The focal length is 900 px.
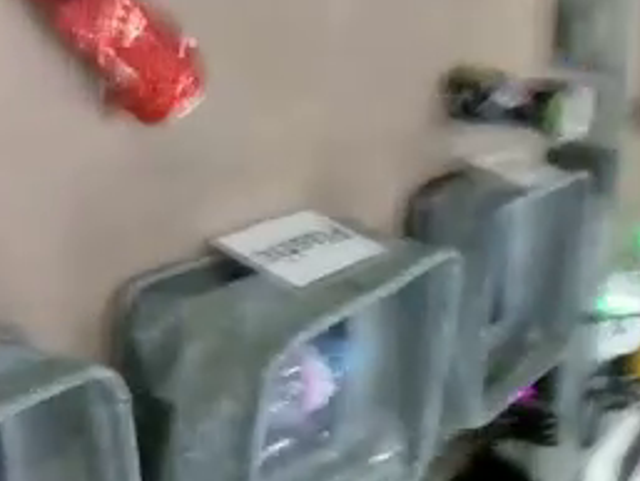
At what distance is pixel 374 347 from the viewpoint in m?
0.76

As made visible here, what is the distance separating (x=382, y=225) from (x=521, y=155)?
0.34m

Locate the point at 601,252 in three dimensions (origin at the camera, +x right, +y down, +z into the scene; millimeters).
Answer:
(619, 18, 1930)

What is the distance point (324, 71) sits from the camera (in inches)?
27.33

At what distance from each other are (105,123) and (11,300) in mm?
116

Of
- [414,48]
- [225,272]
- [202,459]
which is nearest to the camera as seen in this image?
[202,459]

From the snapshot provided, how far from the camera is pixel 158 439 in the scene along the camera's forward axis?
514 millimetres

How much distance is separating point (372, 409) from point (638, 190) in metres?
1.54

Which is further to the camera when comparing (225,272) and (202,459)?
(225,272)

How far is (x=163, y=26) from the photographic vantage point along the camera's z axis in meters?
0.48

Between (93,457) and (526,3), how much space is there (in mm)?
775

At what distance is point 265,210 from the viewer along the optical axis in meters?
0.66

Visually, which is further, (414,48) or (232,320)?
(414,48)

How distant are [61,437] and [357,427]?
1.123 ft

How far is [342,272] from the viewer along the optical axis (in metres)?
0.61

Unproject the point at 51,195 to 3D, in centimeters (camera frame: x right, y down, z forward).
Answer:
(-14.7, -2.7, 48.4)

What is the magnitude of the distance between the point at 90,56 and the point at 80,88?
0.02 meters

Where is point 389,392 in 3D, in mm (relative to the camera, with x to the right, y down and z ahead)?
(61, 129, 768)

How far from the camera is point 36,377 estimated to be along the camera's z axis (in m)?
0.40

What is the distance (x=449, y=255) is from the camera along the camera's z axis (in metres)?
0.69

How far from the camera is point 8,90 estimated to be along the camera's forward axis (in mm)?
448

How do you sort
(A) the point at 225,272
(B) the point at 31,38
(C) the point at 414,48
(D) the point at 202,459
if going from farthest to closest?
(C) the point at 414,48
(A) the point at 225,272
(D) the point at 202,459
(B) the point at 31,38
